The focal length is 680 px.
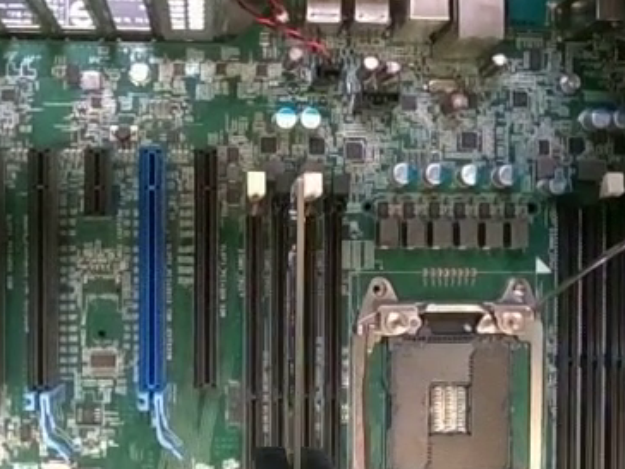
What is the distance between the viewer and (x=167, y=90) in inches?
10.19

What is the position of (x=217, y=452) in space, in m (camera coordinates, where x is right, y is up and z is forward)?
(-0.037, -0.085, 0.256)

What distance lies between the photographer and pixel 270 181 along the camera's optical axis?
259 millimetres

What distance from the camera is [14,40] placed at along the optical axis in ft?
0.821

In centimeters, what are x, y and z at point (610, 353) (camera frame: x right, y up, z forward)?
(11.8, -4.8, 28.0)

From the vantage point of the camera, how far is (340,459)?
0.863 feet

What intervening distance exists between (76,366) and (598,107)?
0.232m

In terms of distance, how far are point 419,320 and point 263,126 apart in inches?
3.82

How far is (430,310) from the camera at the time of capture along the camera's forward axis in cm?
27.0

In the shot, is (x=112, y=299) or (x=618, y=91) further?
(x=618, y=91)

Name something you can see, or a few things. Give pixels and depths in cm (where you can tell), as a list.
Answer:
- socket (445, 401): 27.1 cm
- bank (285, 341)

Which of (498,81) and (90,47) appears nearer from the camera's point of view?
(90,47)

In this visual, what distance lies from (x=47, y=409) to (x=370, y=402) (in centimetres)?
12.2

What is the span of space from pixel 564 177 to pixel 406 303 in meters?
0.082

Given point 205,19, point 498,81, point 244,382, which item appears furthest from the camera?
point 498,81

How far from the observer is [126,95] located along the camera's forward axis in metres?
0.256

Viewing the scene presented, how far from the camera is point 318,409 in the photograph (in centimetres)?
26.2

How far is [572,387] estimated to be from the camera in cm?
27.8
